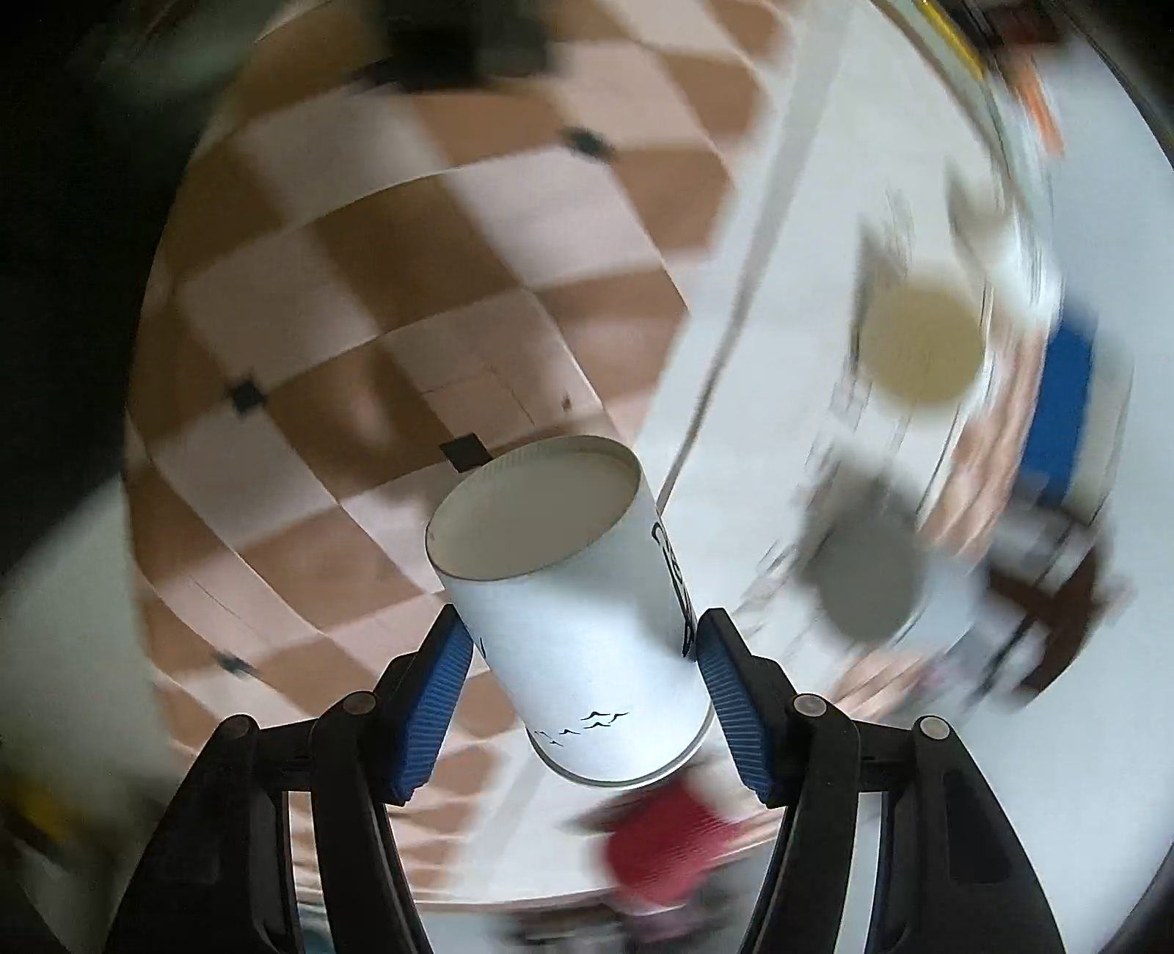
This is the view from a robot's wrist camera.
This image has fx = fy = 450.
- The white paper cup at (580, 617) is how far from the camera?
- Roughly 9.0 cm.
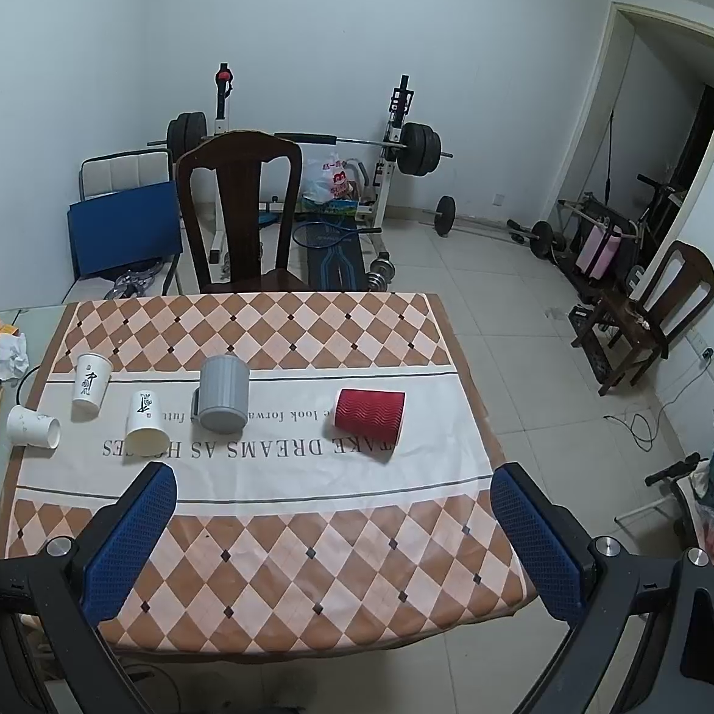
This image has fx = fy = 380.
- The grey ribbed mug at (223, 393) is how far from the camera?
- Roughly 55.9 cm.
